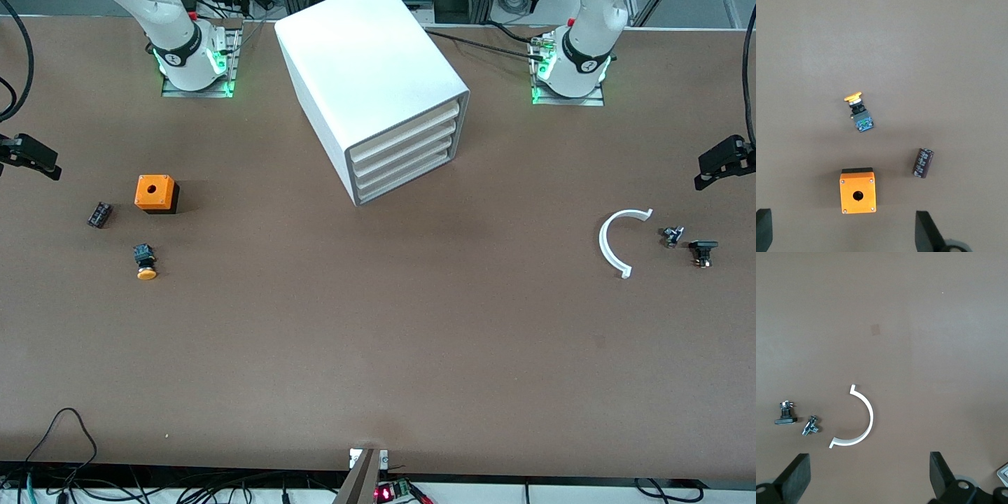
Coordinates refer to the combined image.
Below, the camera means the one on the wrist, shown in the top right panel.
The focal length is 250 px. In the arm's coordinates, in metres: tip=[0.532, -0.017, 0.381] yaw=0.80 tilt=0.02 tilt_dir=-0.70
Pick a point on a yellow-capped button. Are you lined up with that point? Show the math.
Yellow-capped button: at (858, 112)
Where the gripper would land: (855, 130)
Offset right in the image ≈ 0.008 m
Offset up in the image ≈ 0.042 m
Image right, in the arm's axes = (cos(yaw), sin(yaw)) = (cos(0.80), sin(0.80)) = (0.697, 0.717)
Image up, in the arm's axes = (-sin(yaw), cos(yaw)) = (-0.717, 0.697)
Move = offset right × image right + offset up × image up = 0.008 × (0.697, 0.717) + 0.042 × (-0.717, 0.697) = (-0.025, 0.035) m
Goal = tip + move = (0.532, -0.017) + (-0.025, 0.035) = (0.507, 0.018) m
Length of the move = √((-0.025)² + 0.035²) = 0.043 m
Lined up (within 0.02 m)? 0.043 ≥ 0.02, so no
